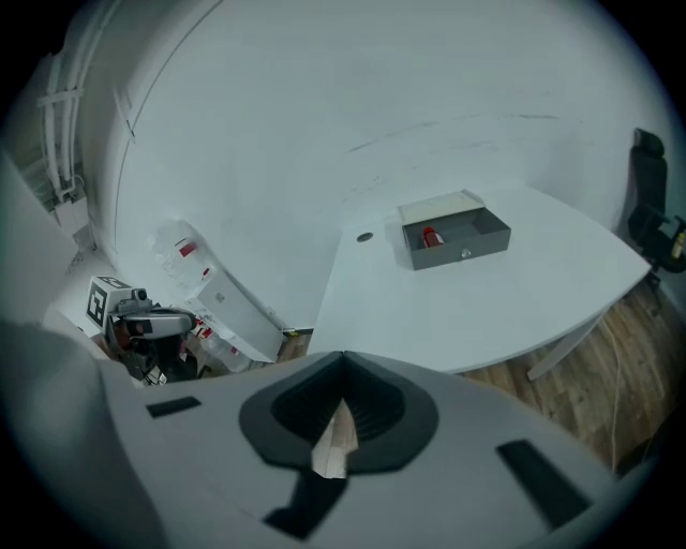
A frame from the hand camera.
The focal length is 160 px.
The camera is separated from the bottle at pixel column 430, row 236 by 36.2 centimeters.
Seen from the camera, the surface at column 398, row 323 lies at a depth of 27.4 centimeters.
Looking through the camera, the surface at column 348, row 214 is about 65.3 centimeters away.
